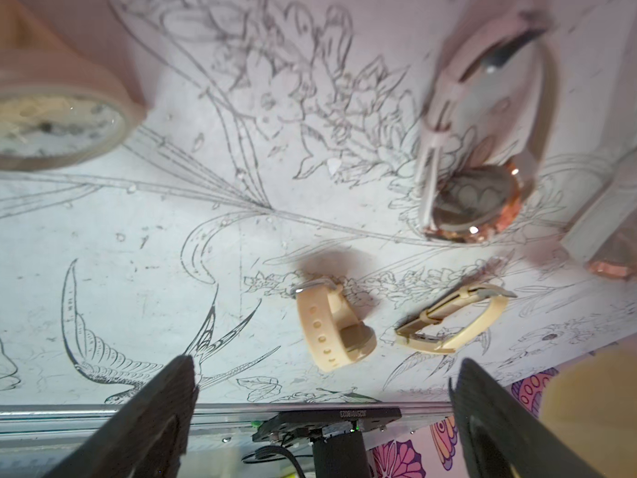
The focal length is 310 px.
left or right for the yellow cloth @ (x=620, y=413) Right, no doubt.
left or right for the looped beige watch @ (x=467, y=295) Right, no doubt.
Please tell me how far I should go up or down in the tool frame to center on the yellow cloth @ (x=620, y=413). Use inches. The gripper should go 2.0in down.
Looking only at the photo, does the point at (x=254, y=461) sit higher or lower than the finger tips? The point at (x=254, y=461) is lower in the photo.
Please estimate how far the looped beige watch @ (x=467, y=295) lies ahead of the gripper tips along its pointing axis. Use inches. 3.0in ahead.
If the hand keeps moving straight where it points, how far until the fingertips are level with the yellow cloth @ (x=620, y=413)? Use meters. Roughly 0.019m ahead of the tips.
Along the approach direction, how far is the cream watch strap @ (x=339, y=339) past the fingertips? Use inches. Around 1.0in to go.
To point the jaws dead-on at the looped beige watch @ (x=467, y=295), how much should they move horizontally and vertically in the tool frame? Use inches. It's 3.3in right and 1.6in down.
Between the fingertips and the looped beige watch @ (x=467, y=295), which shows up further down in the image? The fingertips are further down in the image.
